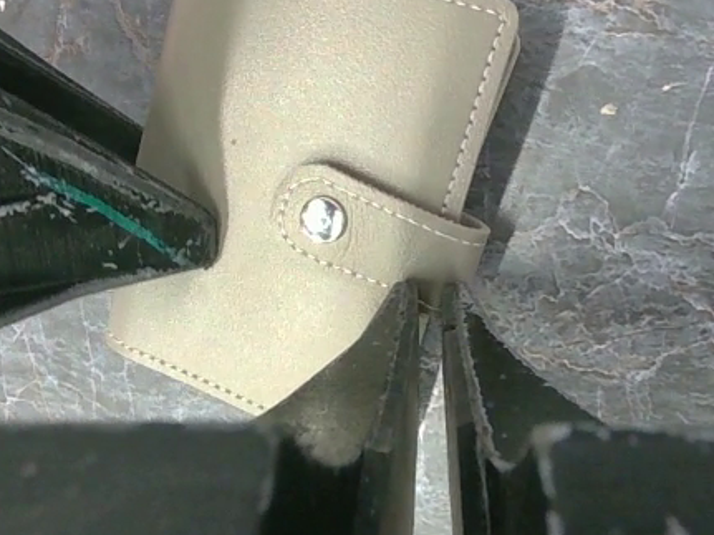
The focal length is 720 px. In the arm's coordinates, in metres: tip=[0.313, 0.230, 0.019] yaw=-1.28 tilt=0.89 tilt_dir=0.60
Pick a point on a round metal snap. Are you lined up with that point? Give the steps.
Round metal snap: at (322, 212)
Going straight down, the gripper lands at: (451, 286)
Gap right in the image ≈ -0.020 m
Gap up in the image ≈ 0.017 m
Image right, in the arm's axes = (cos(yaw), sin(yaw)) = (cos(-1.28), sin(-1.28)) = (0.287, -0.958)
Image up, in the arm's axes = (-sin(yaw), cos(yaw)) = (0.958, 0.287)
Move = gap right × image right + gap up × image up = -0.020 × (0.287, -0.958) + 0.017 × (0.958, 0.287) = (0.011, 0.024) m
Target = tip + move = (0.313, 0.230) + (0.011, 0.024) = (0.324, 0.254) m
Length of the move = √(0.011² + 0.024²) = 0.026 m
Lined up (within 0.02 m)? 0.026 ≥ 0.02, so no
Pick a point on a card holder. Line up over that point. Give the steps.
Card holder: at (337, 62)
Going straight down, the gripper lands at: (451, 286)
Gap right in the image ≈ -0.017 m
Gap up in the image ≈ 0.048 m
Image right, in the arm's axes = (cos(yaw), sin(yaw)) = (cos(-1.28), sin(-1.28)) = (0.287, -0.958)
Image up, in the arm's axes = (-sin(yaw), cos(yaw)) = (0.958, 0.287)
Move = gap right × image right + gap up × image up = -0.017 × (0.287, -0.958) + 0.048 × (0.958, 0.287) = (0.041, 0.030) m
Target = tip + move = (0.313, 0.230) + (0.041, 0.030) = (0.354, 0.260) m
Length of the move = √(0.041² + 0.030²) = 0.051 m
Already lined up (within 0.02 m)? 0.051 ≥ 0.02, so no
